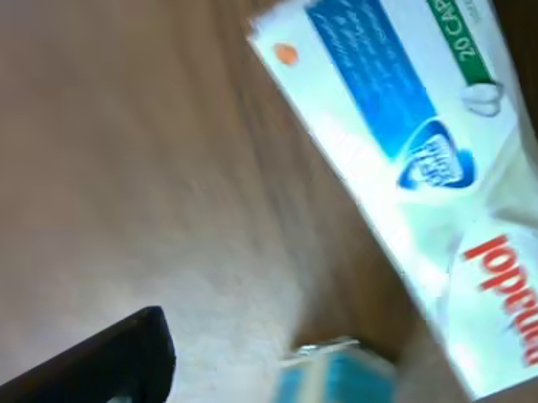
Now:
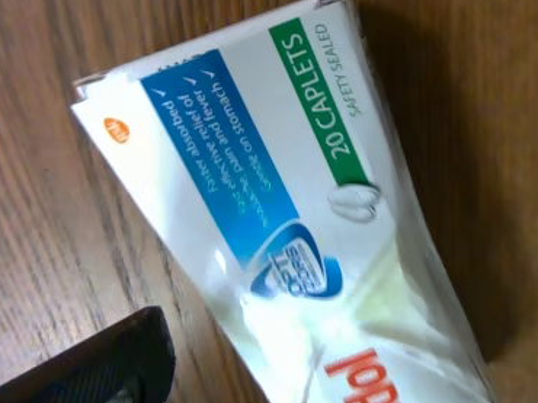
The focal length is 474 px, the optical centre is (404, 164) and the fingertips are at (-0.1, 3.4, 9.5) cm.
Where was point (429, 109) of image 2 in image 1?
[530, 25]
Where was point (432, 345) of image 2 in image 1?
out of view
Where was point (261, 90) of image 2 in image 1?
[400, 5]
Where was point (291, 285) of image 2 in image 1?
[432, 177]
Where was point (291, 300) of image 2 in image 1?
[432, 190]
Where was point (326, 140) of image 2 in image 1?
[455, 45]
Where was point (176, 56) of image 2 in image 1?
out of view
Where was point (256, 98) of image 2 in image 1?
[397, 12]
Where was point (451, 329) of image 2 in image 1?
out of view
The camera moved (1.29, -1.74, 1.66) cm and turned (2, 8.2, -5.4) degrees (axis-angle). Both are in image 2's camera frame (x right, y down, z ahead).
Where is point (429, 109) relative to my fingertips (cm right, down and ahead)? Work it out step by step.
Same point in image 1: (530, 25)
Lens distortion: small
Without the rotation = (530, 25) rotated by (-2, -8.2, 5.4) degrees = (470, 55)
Parallax in y = 55 − 109 = -54 px
Pixels from centre = 55 − 164 = -109 px
Depth = (focal length × move down − pixels from centre × move ahead) / parallax = (474 × (-1.74) − (-109) × 1.66) / (-54) = (-824.76 − (-180.94)) / (-54) = -643.82 / (-54) = 11.9 cm
Right of the camera = (x − centre x) × depth / focal length = (429 − 404) × 11.9 / 474 = 0.6 cm
Down from the camera = (y − centre y) × depth / focal length = (109 − 164) × 11.9 / 474 = -1.4 cm
Offset = (right, down, depth) − fingertips = (0.6, -1.4, 11.9) − (-0.1, 3.4, 9.5) = (0.7, -4.8, 2.4) cm
Would closing now pinch that exact spot? no
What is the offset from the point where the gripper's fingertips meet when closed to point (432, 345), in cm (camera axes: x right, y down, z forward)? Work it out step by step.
Same point in image 1: out of view, so can't triangulate
Estimated depth ≈ 10.6 cm
Right of the camera = (x − centre x) × depth / focal length = (432 − 404) × 10.6 / 474 = 0.6 cm
Down from the camera = (y − centre y) × depth / focal length = (345 − 164) × 10.6 / 474 = 4.0 cm
Offset = (right, down, depth) − fingertips = (0.6, 4.0, 10.6) − (-0.1, 3.4, 9.5) = (0.7, 0.6, 1.1) cm
Would closing now pinch that exact spot? maybe
